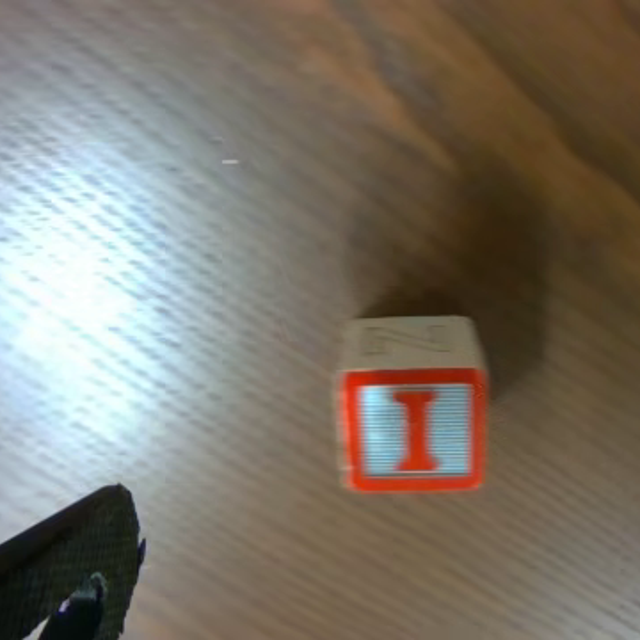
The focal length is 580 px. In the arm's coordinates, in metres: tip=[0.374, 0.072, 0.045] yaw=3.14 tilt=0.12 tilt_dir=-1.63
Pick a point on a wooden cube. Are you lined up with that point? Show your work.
Wooden cube: pixel (411, 372)
Spot straight below the gripper: (386, 441)
Error right in the image ~ 0.005 m
Error up in the image ~ 0.016 m
Image right, in the arm's axes = (cos(yaw), sin(yaw)) = (cos(3.14), sin(3.14)) = (-1.000, 0.002)
Image up, in the arm's axes = (-sin(yaw), cos(yaw)) = (-0.002, -1.000)
Move = error right * image right + error up * image up = 0.005 * (-1.000, 0.002) + 0.016 * (-0.002, -1.000) = (-0.005, -0.016) m
Goal = tip + move = (0.374, 0.072) + (-0.005, -0.016) = (0.369, 0.056) m
Distance to move = sqrt((-0.005)**2 + (-0.016)**2) = 0.017 m
Lined up (within 0.02 m)? 0.017 < 0.02, so yes
